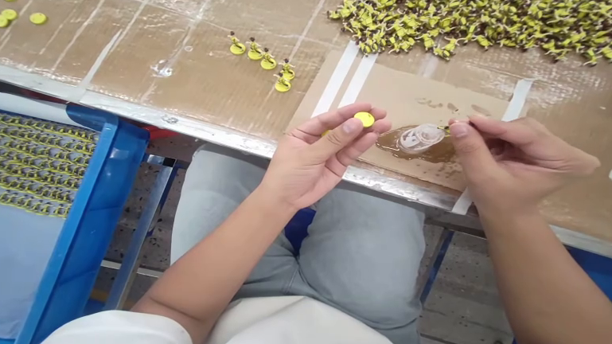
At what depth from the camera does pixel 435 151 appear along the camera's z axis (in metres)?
0.286

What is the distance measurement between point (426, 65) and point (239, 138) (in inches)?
9.81

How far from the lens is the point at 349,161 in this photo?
23.6cm

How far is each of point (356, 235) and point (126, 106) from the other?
35.6 centimetres

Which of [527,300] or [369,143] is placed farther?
[527,300]

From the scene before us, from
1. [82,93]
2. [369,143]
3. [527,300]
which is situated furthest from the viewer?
[82,93]

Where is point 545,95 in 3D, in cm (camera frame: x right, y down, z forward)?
(27.9, -11.7, 30.6)

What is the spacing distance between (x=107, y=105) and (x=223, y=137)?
0.488 ft

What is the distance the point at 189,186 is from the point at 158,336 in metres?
0.230

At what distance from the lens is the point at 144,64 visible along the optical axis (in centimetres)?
28.6

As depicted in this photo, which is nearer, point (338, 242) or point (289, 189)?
point (289, 189)

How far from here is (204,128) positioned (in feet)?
0.932

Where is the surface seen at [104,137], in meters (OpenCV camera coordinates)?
(-0.324, -0.072, 0.383)

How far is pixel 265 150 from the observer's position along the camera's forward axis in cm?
28.2

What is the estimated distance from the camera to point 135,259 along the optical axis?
0.494m

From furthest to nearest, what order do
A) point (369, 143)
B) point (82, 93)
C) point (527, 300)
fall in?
point (82, 93) → point (527, 300) → point (369, 143)

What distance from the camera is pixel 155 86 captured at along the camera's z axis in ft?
0.932

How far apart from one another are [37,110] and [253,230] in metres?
0.607

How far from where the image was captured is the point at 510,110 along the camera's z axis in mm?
295

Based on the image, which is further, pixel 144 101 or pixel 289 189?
pixel 144 101

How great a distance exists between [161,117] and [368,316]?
424 millimetres

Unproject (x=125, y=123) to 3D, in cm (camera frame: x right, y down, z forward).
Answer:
(-32.1, -11.2, 42.4)

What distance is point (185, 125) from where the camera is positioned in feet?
0.929
